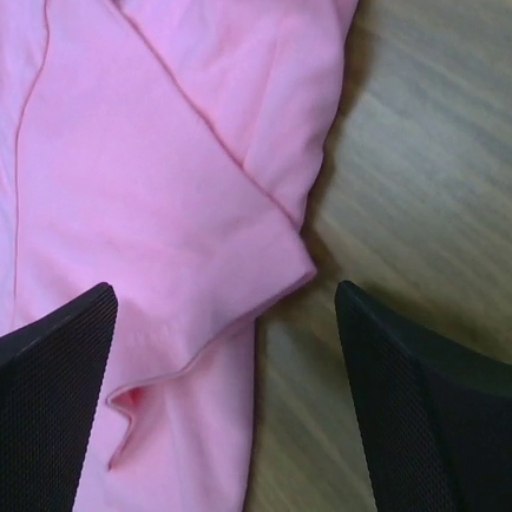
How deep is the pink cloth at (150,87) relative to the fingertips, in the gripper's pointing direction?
Roughly 3.6 in.

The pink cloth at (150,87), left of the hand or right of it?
Confirmed: left.

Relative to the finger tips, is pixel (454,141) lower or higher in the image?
Pixel (454,141) is higher in the image.

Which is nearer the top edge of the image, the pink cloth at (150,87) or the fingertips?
The pink cloth at (150,87) is nearer the top of the image than the fingertips.

